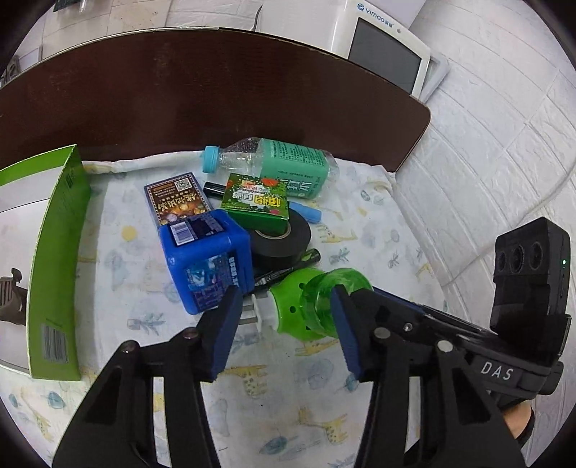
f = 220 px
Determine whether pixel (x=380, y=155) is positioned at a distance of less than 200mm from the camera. no
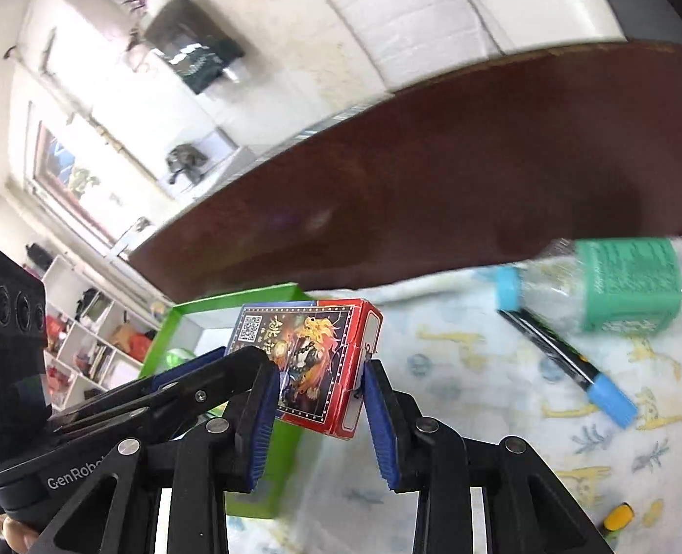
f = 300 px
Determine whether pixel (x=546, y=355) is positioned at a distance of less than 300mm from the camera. yes
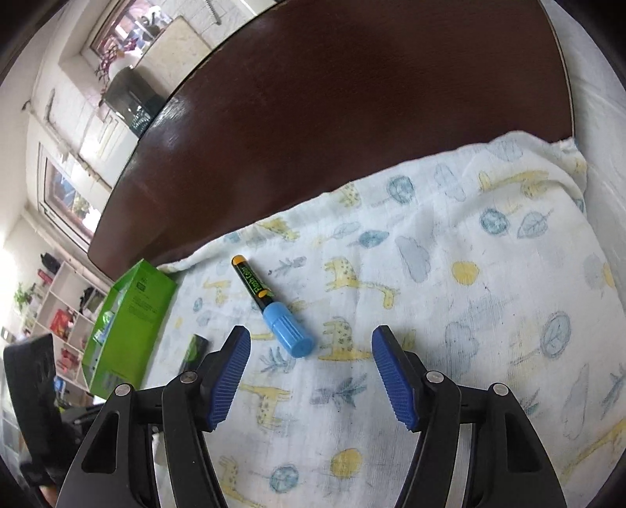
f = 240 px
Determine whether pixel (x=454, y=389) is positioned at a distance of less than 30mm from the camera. no
